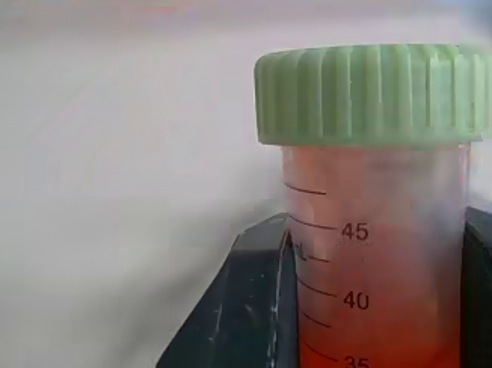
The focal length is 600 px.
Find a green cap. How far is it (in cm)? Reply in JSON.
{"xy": [365, 95], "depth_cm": 7.3}
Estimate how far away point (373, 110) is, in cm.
7.3
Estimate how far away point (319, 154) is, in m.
0.078
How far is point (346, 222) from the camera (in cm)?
7.9
